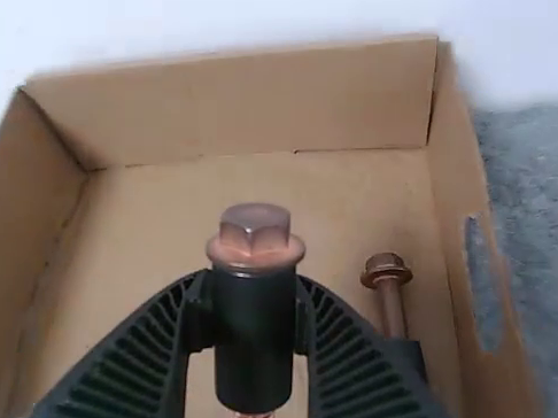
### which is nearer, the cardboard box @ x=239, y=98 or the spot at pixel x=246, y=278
Closer: the spot at pixel x=246, y=278

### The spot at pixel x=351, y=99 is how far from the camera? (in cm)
Estimated at 24.8 centimetres.

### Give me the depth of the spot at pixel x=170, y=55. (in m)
Roughly 0.270 metres from the viewpoint.

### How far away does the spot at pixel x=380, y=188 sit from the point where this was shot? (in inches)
I'd estimate 10.2 inches.

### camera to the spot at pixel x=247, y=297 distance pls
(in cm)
The camera is 11.1 centimetres from the spot at pixel x=247, y=297.

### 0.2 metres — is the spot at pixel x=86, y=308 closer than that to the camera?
no

